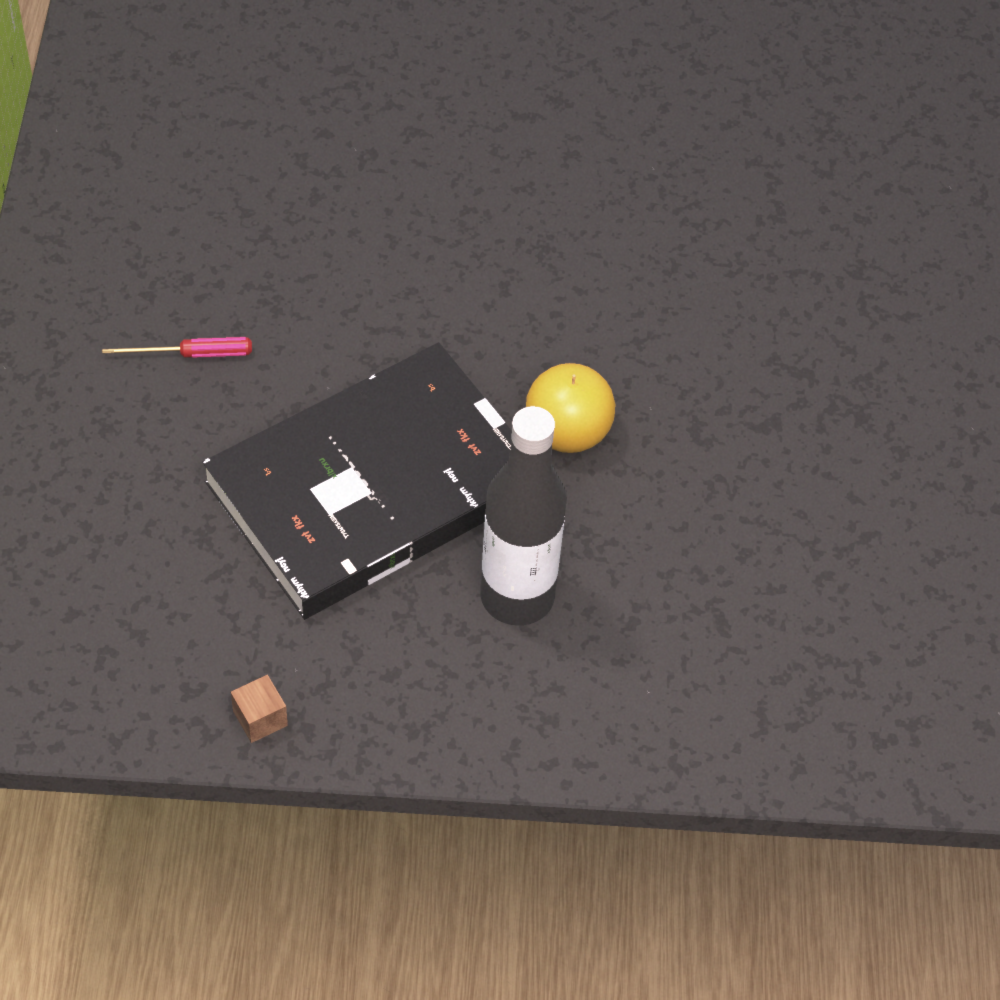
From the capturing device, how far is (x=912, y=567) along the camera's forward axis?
5.785 feet

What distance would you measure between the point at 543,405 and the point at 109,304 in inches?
15.81

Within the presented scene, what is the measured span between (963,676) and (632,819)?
0.292m

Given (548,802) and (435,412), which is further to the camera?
(435,412)

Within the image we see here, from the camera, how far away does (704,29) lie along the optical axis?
6.891 ft

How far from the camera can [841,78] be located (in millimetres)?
2071

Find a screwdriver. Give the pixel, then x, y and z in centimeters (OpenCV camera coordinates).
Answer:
(201,347), at (-25.3, -12.9, 183.9)

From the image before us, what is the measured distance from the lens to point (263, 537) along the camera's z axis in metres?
1.719

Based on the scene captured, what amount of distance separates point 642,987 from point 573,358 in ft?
2.391

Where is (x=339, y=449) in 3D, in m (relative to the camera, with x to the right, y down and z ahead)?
(-0.131, -0.041, 1.769)

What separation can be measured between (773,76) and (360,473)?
62.0 cm

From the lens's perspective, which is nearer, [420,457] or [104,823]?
[420,457]

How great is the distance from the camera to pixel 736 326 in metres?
1.896

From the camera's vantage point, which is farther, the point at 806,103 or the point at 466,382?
the point at 806,103

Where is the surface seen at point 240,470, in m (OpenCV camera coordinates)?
(-0.210, -0.024, 1.754)

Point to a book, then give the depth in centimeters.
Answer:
(364, 478), 175.4 centimeters

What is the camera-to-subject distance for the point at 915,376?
6.147 ft

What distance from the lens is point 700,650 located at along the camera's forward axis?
1.711 metres

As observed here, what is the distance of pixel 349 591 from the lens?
1721mm
